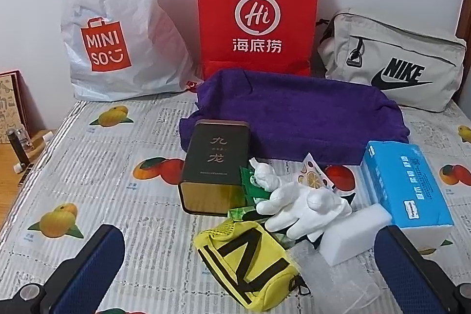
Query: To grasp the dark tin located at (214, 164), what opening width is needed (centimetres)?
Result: 6.8 cm
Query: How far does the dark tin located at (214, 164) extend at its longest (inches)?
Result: It's 5.1 in long.
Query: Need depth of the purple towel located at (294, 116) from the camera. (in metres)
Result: Roughly 0.538 m from the viewpoint.
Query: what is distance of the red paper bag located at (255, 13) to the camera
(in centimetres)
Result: I'd say 52.7 cm.
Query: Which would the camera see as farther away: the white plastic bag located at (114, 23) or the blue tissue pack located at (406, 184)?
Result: The white plastic bag, by depth.
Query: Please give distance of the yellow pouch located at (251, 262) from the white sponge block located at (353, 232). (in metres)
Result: Close to 0.112 m.
